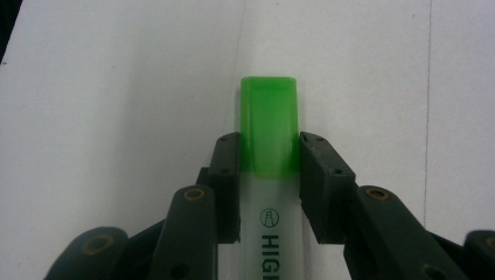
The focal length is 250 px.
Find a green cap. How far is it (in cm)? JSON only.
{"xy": [269, 97], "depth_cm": 8.8}
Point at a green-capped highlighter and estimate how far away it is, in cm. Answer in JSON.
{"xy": [270, 208], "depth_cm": 8.0}
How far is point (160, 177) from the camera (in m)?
0.11
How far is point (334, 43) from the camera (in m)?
0.12
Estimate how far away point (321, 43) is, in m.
0.12
